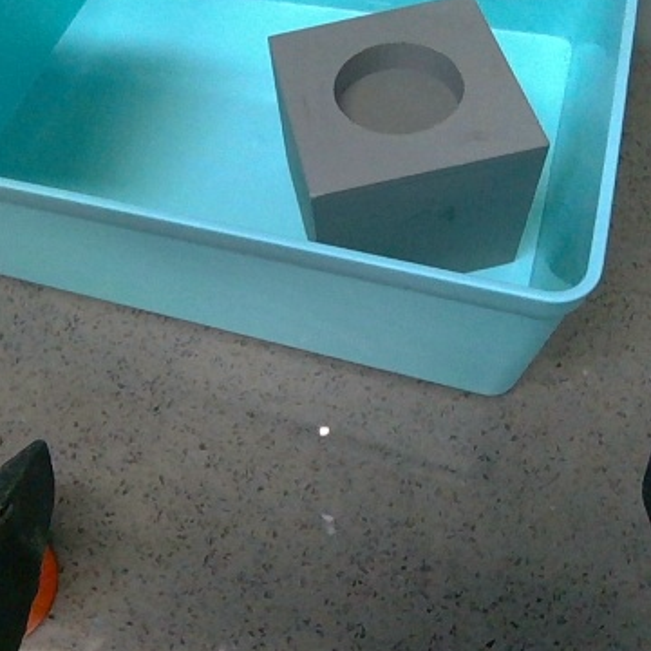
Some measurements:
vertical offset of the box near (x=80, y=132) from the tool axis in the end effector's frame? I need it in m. down 0.051 meters
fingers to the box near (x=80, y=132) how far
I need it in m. approximately 0.344 meters
